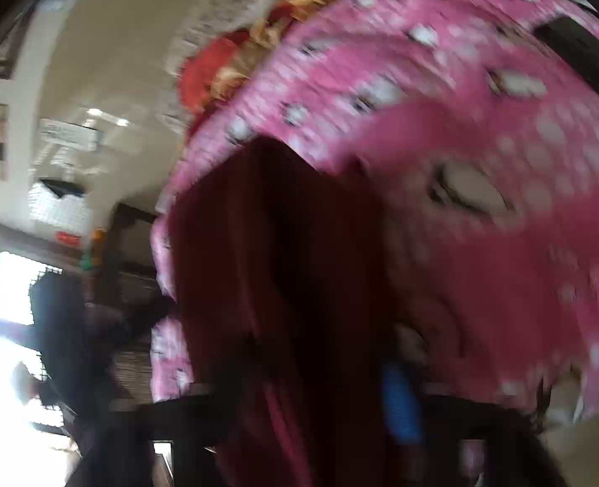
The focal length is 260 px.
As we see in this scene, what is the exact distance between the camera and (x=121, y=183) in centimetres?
148.5

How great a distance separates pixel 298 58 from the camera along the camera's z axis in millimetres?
281

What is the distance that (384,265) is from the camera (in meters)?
0.158

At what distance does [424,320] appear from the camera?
0.407 feet

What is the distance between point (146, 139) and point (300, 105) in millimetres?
1466

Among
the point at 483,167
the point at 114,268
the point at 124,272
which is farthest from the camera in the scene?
the point at 124,272

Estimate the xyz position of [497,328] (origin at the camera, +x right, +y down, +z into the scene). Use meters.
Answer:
(0.092, 0.037, 0.089)

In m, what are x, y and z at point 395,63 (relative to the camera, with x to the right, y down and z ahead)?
(0.092, -0.185, 0.201)

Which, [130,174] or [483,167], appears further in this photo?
[130,174]

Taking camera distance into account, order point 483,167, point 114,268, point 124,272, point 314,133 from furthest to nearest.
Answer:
1. point 124,272
2. point 114,268
3. point 314,133
4. point 483,167

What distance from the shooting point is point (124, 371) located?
1.660 metres

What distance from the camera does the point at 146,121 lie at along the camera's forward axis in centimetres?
120.0

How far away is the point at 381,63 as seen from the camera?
210 millimetres

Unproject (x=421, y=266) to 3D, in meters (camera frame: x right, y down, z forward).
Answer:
(0.070, 0.012, 0.137)

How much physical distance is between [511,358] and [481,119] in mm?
161

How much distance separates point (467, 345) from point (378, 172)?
0.450 feet

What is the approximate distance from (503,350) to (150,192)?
78.03 inches

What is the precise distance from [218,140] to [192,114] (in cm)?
73.0

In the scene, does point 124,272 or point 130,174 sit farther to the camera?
point 124,272

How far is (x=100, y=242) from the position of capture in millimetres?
1570

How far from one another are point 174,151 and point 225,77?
1.207 metres

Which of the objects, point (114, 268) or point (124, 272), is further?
point (124, 272)

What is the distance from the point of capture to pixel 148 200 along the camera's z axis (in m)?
1.669
